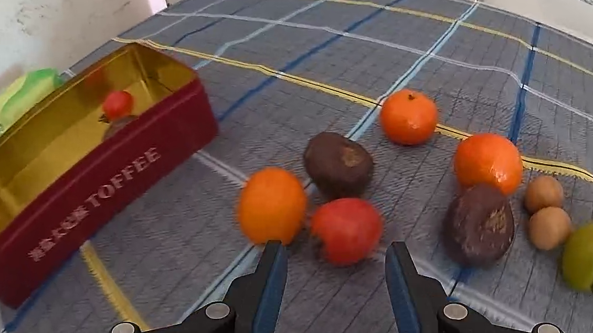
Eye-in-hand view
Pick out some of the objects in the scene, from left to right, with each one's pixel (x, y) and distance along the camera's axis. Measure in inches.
red pomegranate: [117, 105], 9.8 in
orange fruit: [272, 203], 5.9 in
red pomegranate: [347, 230], 5.6 in
orange fruit: [407, 117], 7.8 in
orange fruit: [491, 158], 6.2 in

